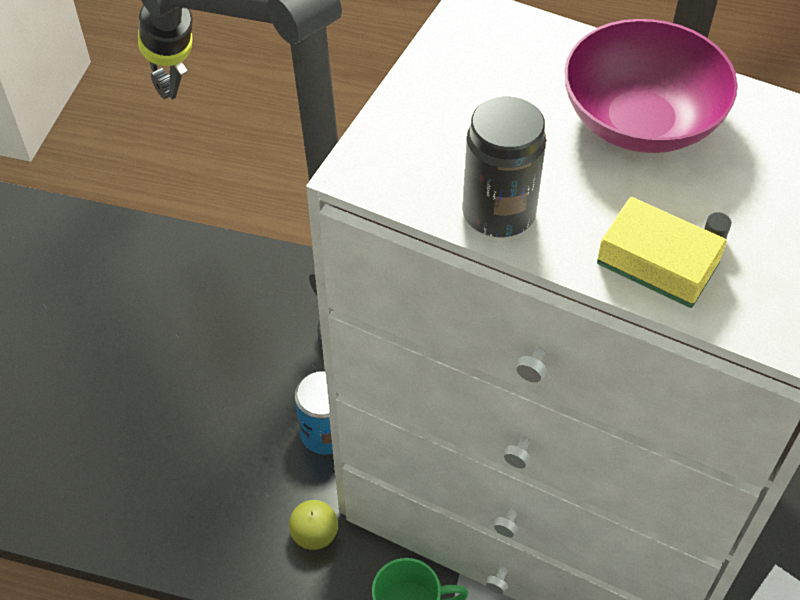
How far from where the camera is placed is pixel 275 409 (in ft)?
5.648

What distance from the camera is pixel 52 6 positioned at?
9.591 ft

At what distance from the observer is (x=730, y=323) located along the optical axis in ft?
3.262

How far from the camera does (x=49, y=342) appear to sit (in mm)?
1791

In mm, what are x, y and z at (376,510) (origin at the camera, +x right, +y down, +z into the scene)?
(-30, 270, 1532)

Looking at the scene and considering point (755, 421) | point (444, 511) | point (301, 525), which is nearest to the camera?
point (755, 421)

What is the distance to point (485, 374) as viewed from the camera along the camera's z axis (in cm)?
117.6

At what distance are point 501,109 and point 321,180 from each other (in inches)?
7.67

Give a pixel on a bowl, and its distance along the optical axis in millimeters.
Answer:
[649, 84], 1152 millimeters

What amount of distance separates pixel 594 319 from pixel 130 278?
3.379 ft

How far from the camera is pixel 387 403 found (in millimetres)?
1300

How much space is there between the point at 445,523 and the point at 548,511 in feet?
0.621

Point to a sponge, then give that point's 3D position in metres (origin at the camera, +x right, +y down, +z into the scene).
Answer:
(661, 252), at (0.218, -0.040, 0.996)

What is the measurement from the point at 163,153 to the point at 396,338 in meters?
1.938

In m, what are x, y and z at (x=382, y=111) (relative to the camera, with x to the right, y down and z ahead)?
(-0.017, -0.180, 1.139)

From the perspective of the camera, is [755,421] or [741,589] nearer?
[755,421]

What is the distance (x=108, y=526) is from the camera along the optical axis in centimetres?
161.5

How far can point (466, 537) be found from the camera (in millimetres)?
1465

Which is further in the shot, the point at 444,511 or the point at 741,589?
the point at 741,589
